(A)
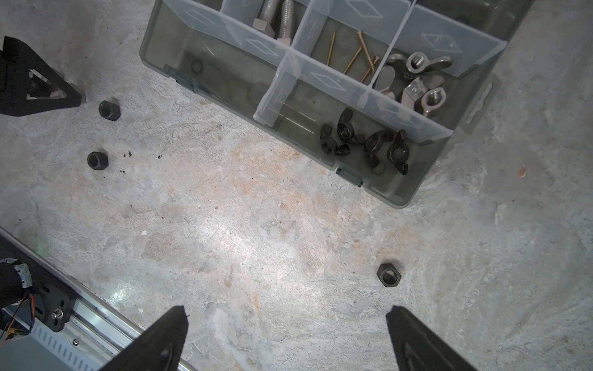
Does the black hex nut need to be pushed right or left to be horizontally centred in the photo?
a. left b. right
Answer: a
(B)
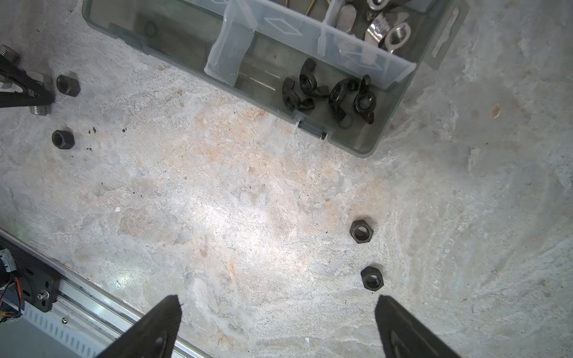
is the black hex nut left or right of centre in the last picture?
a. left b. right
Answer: b
